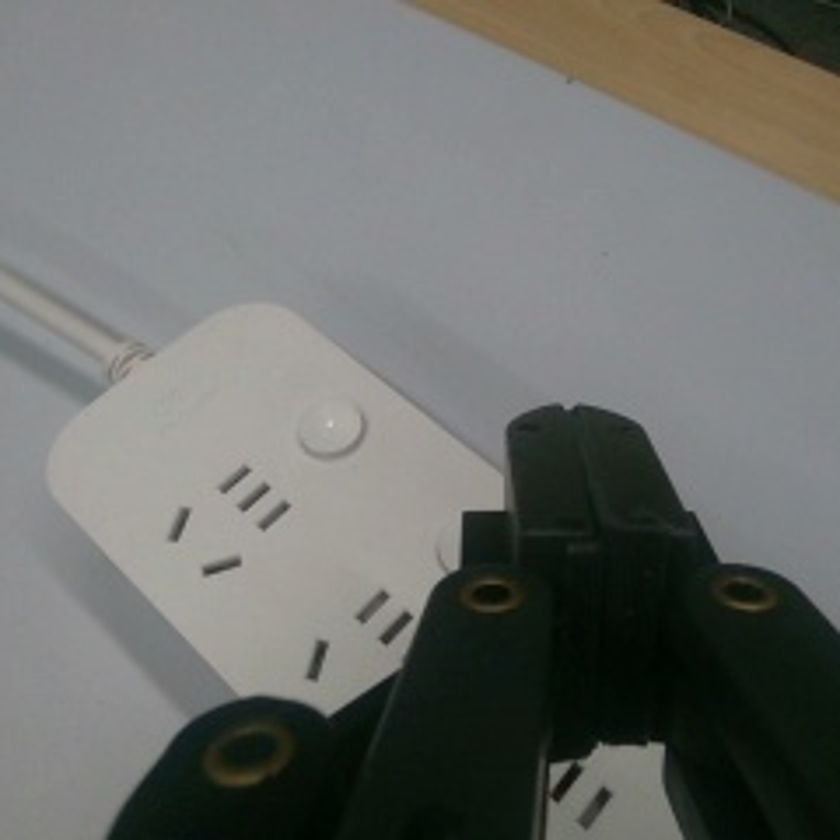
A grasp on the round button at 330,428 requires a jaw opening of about 14 mm.
